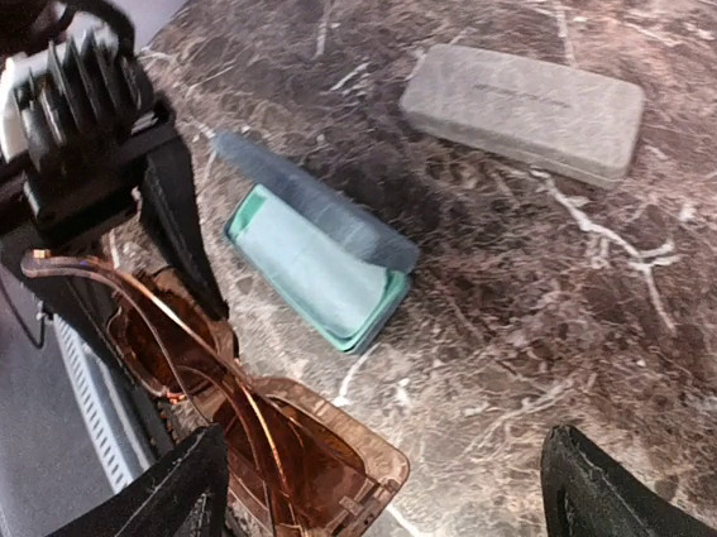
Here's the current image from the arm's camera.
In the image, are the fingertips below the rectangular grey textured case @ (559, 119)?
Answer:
Yes.
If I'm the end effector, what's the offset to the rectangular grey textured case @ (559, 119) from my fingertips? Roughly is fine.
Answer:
I'd say 4in to the right, 2in up and 8in forward.
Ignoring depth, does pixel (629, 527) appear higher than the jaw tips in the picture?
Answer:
No.
